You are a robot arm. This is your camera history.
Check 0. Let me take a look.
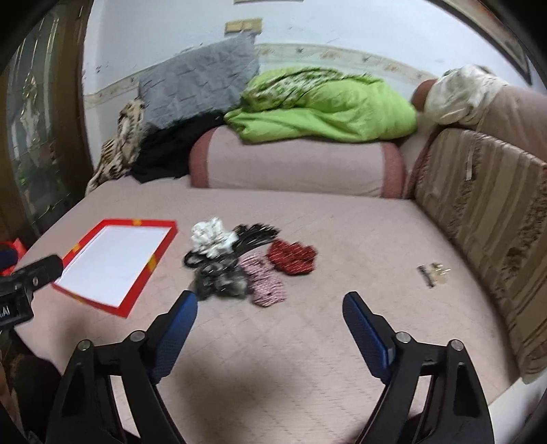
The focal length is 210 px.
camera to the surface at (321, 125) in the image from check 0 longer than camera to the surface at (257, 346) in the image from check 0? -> yes
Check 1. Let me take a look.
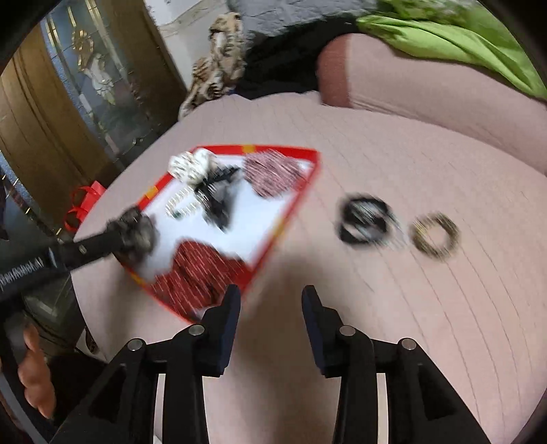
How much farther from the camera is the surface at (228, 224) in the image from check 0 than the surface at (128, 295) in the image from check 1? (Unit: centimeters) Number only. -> 27.6
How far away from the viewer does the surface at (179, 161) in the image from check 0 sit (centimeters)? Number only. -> 75.6
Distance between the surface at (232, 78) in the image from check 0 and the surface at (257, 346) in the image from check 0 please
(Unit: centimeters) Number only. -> 87.0
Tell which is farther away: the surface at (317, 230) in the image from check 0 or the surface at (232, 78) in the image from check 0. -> surface at (232, 78) in the image from check 0
